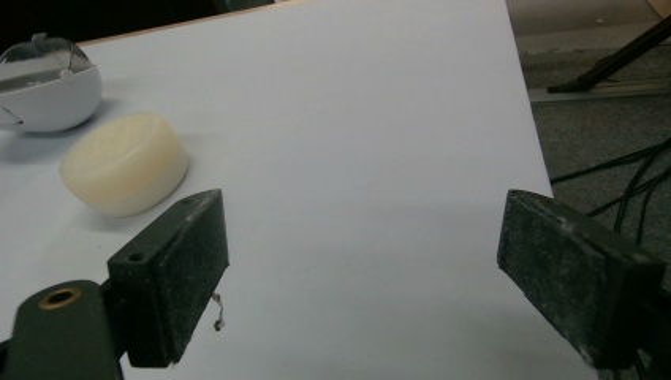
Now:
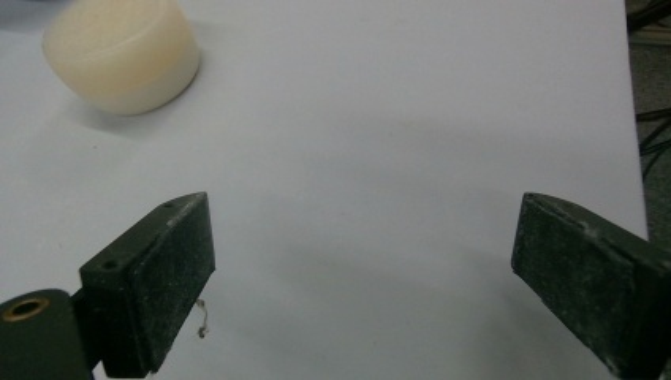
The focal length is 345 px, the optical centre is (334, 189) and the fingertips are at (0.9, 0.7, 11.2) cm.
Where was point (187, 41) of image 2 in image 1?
[177, 149]
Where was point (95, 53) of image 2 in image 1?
[101, 167]
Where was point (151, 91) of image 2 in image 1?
[146, 192]
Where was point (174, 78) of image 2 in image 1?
[166, 179]
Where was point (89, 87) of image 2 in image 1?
[96, 196]
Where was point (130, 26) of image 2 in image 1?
[130, 143]
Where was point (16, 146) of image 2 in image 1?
[31, 256]
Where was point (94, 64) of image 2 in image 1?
[99, 176]
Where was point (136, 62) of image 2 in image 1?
[134, 170]
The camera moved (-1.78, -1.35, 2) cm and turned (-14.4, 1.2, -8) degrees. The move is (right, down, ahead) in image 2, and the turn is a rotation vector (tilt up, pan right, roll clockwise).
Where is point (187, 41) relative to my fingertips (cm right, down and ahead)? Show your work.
In image 1: (177, 149)
Lens distortion: small
Without the rotation = (177, 149) rotated by (14.4, -1.2, 8) degrees = (170, 31)
Disparity in x = 170 - 187 = -17 px
Pixels from centre = 170 - 334 = -164 px
Depth = (focal length * move right - pixels from centre * move ahead) / disparity = (345 * (-1.78) - (-164) * 2) / (-17) = (-614.1 - (-328)) / (-17) = -286.1 / (-17) = 16.8 cm
Right of the camera = (x - centre x) * depth / focal length = (187 - 334) * 16.8 / 345 = -7.2 cm
Down from the camera = (y - centre y) * depth / focal length = (41 - 189) * 16.8 / 345 = -7.2 cm
From the fingertips = (right, down, depth) - fingertips = (-7.2, -7.2, 16.8) - (0.9, 0.7, 11.2) = (-8.1, -7.9, 5.6) cm
Would the fingertips close on that exact spot? no
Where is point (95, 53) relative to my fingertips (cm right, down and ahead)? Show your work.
In image 1: (101, 167)
Lens distortion: small, but the point shifts too little to triangulate reliably
Depth ≈ 14.5 cm
Right of the camera ≈ -10.2 cm
Down from the camera ≈ -5.8 cm
From the fingertips = (right, down, depth) - fingertips = (-10.2, -5.8, 14.5) - (0.9, 0.7, 11.2) = (-11.1, -6.5, 3.3) cm
Would the fingertips close on that exact spot? no
